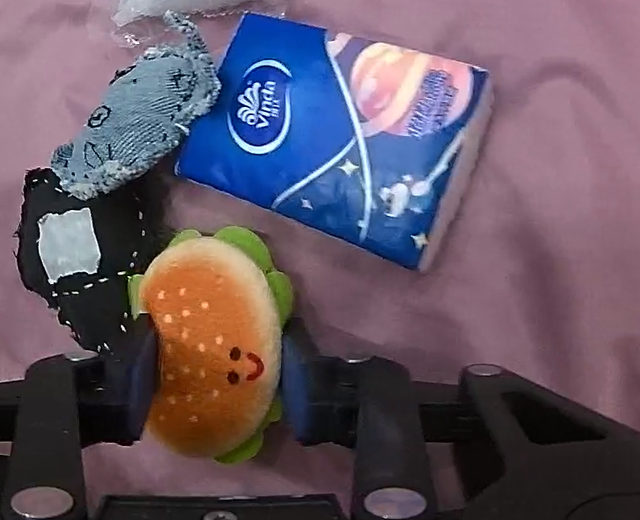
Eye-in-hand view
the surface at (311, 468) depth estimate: 154 mm.
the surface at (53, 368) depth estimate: 88 mm.
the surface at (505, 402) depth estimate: 86 mm.
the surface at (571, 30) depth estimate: 138 mm.
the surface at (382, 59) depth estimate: 142 mm.
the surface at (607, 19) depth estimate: 135 mm.
